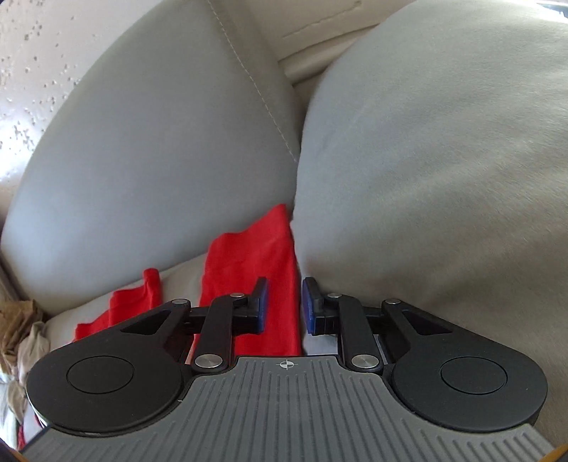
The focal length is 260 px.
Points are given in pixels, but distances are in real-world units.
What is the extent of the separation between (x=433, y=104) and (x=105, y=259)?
38.7 centimetres

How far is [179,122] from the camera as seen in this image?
0.207 m

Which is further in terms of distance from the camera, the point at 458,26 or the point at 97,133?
the point at 97,133

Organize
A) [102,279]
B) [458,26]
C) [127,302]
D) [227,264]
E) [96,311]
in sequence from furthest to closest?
[102,279]
[96,311]
[127,302]
[227,264]
[458,26]

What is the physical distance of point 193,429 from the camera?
37 millimetres

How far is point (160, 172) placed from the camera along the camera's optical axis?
0.230m

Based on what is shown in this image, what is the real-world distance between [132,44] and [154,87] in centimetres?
5.8

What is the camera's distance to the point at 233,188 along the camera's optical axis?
229 millimetres

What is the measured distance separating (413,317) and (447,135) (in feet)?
0.216

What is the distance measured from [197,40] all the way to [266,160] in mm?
125

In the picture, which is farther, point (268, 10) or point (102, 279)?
point (102, 279)

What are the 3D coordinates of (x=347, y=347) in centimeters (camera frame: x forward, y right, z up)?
(6.4, 1.5, -3.2)

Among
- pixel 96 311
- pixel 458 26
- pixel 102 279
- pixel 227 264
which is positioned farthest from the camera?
pixel 102 279

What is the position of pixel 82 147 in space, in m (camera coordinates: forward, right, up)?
(0.228, -0.240, 0.090)

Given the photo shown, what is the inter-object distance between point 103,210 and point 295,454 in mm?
325

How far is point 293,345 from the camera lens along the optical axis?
0.408 ft

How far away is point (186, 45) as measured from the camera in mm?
177

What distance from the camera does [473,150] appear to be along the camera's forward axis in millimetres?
69

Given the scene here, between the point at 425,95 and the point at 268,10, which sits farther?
the point at 268,10

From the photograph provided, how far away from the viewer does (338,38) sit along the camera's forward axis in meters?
0.269

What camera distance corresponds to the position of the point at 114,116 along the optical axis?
209mm

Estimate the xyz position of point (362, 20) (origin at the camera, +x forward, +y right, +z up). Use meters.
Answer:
(0.260, 0.094, 0.266)

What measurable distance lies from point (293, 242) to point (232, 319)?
0.087 metres
